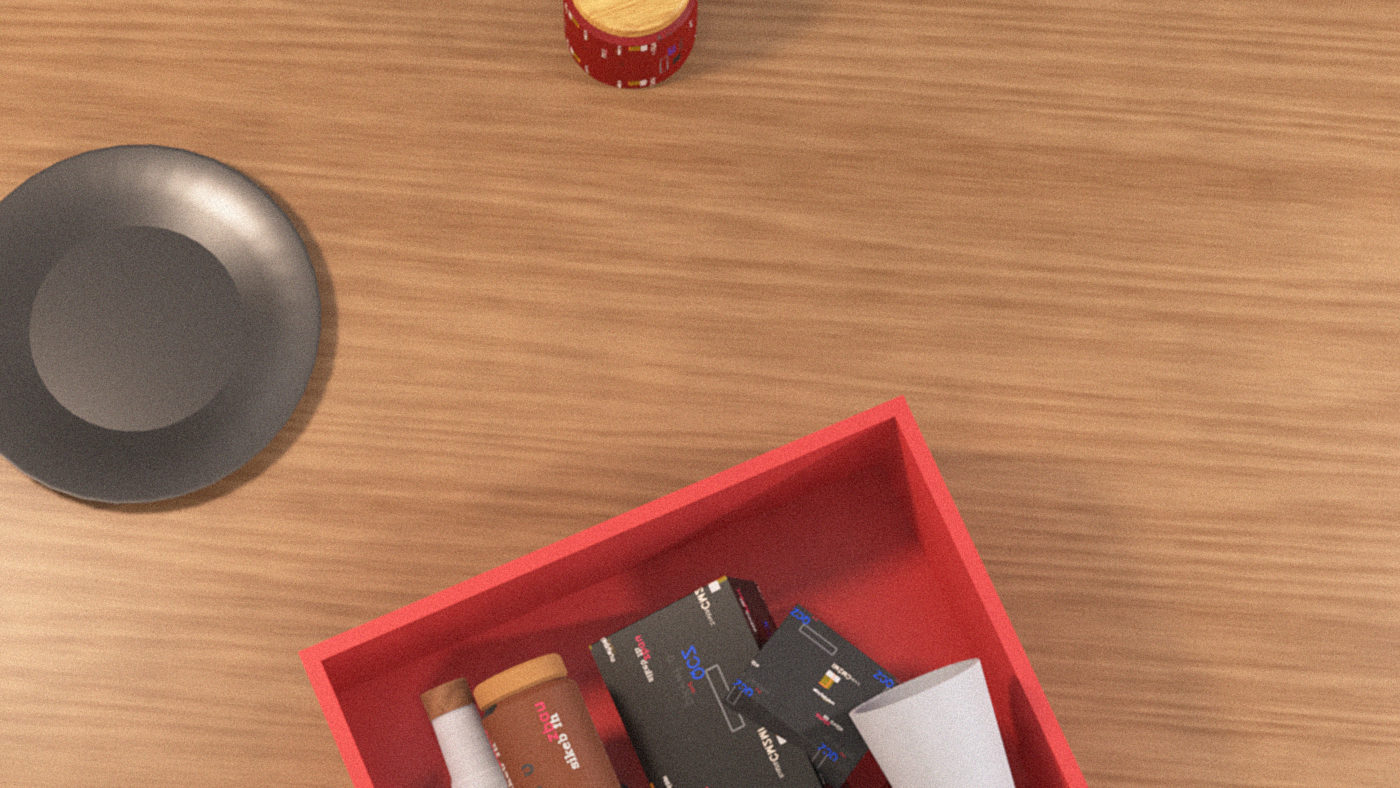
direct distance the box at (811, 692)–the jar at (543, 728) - 0.17 metres
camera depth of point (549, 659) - 2.08 metres
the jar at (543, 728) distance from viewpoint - 2.06 metres
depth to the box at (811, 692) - 2.10 metres
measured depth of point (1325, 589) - 2.23 metres
